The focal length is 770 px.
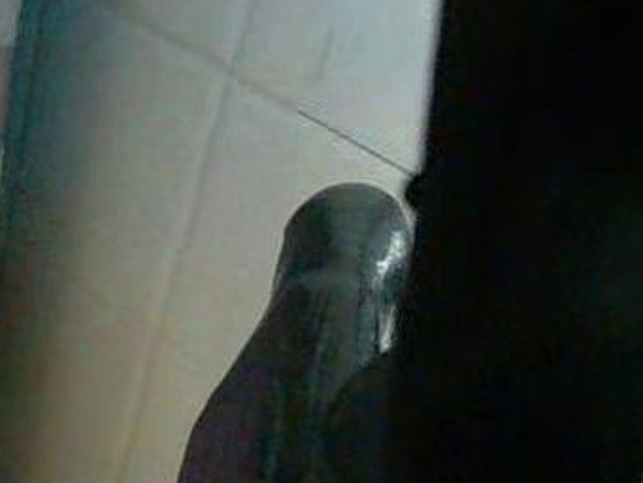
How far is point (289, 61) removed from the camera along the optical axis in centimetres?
48.3

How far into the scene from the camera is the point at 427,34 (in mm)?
426

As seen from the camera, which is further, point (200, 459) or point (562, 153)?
point (200, 459)

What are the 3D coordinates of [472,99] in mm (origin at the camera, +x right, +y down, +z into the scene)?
(10, -9, 49)

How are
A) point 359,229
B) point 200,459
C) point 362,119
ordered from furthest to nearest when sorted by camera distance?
1. point 362,119
2. point 359,229
3. point 200,459

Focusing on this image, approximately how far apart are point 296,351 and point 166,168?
51.0 centimetres

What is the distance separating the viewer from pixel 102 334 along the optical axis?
0.659 m

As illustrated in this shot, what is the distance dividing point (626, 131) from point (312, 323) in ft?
0.123

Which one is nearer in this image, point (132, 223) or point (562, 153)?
point (562, 153)

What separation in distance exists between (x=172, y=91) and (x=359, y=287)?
19.22 inches

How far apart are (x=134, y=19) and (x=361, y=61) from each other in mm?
186

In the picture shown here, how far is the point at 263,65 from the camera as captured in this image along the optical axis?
19.47 inches

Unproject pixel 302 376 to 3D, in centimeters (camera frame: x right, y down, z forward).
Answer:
(-0.2, 1.2, 6.9)

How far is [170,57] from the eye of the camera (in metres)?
0.537

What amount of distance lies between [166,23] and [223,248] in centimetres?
16.1

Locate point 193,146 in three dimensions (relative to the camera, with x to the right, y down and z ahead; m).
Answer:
(-0.090, -0.068, 0.547)

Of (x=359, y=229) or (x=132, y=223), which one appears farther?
(x=132, y=223)

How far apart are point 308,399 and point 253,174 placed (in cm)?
46.3

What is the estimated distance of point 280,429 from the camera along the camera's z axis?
6.6cm

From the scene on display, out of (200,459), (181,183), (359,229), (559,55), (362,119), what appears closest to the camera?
(559,55)

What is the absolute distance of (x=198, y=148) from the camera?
1.787ft

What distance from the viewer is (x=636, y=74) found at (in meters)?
0.047

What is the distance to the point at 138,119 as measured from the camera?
0.569 meters
